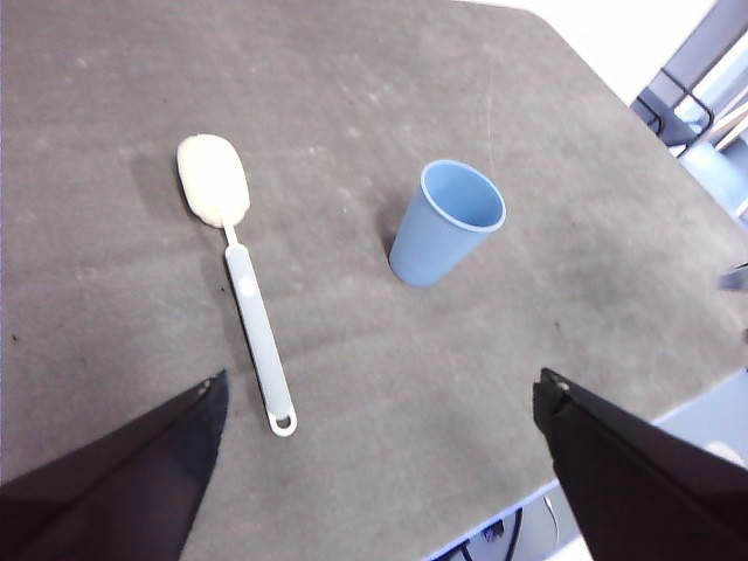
Q: If a robot told to pick up whichever of the cup at (448, 221) or the brush at (241, 291) is on the left grabbed the wrong one, which did it grab?
A: The cup.
Q: If the brush at (241, 291) were nudged slightly rightward in the image, would it get farther sideways from the cup at (448, 221)?
A: No.
